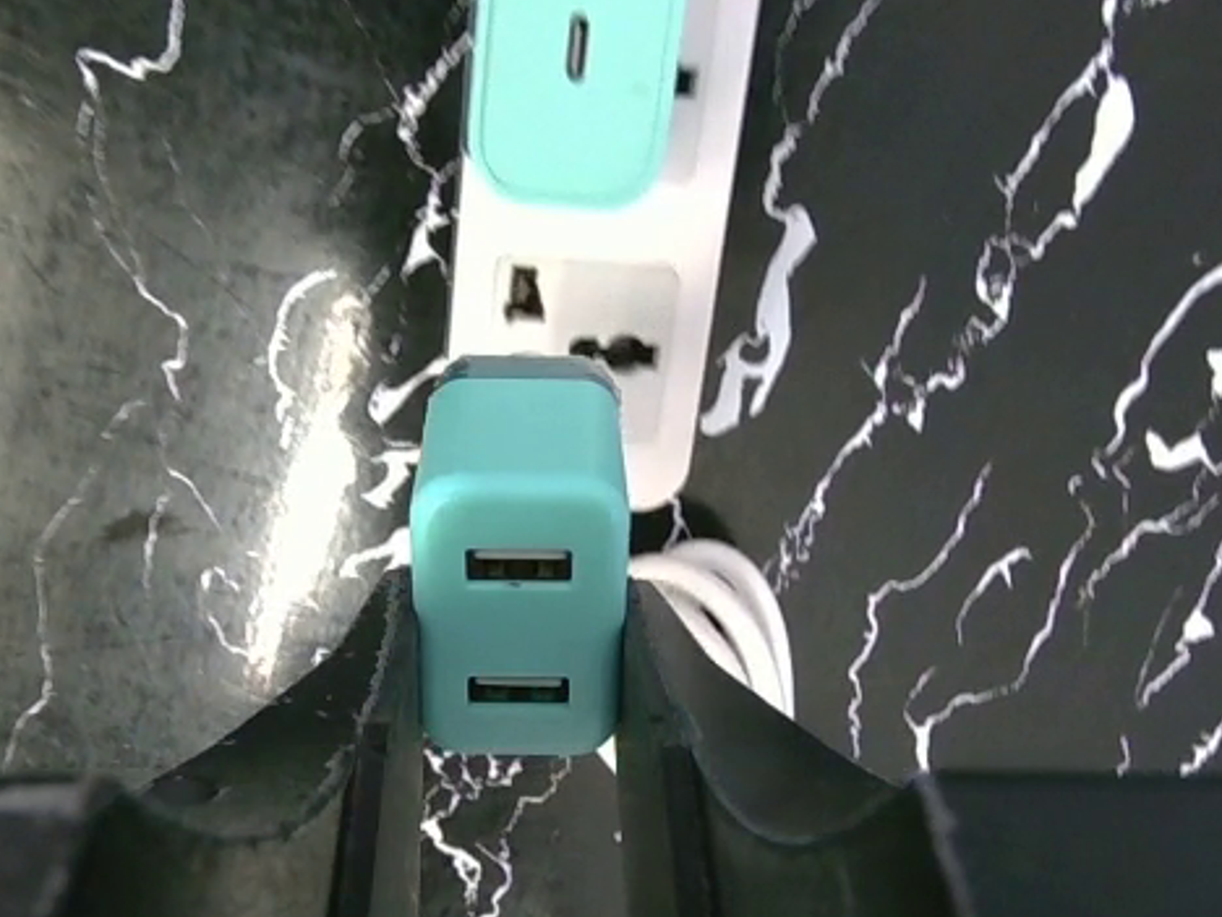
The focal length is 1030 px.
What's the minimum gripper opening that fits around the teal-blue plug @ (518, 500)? about 1.0 inches
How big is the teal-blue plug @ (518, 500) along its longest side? about 2.0 inches
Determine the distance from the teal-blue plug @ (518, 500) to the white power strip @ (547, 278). about 3.2 inches
